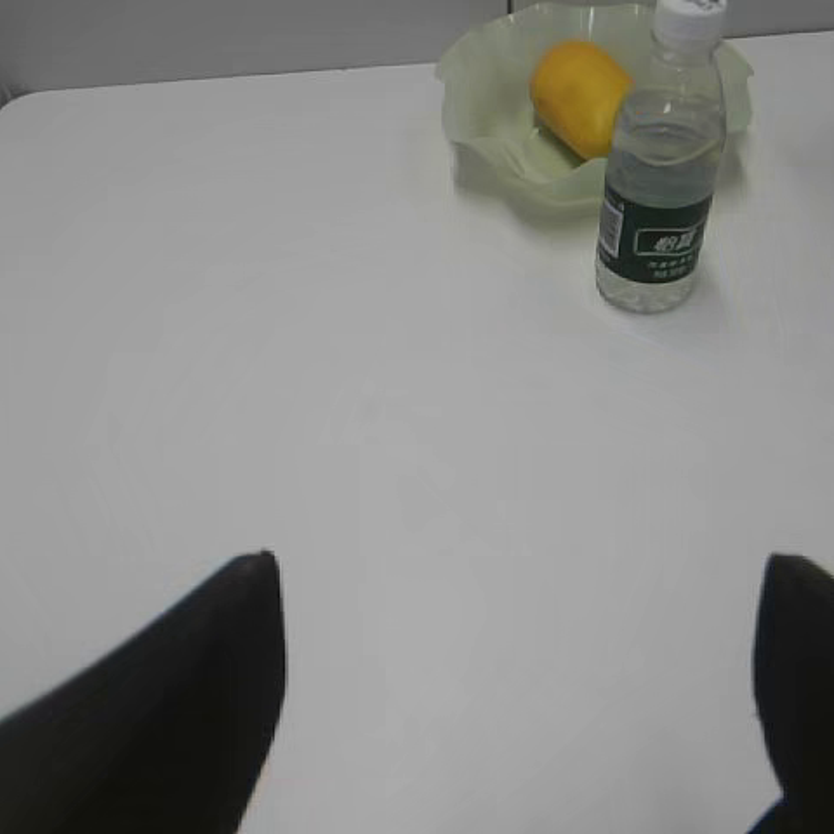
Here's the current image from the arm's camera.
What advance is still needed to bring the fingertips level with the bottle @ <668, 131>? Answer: 13 in
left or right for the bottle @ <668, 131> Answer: right
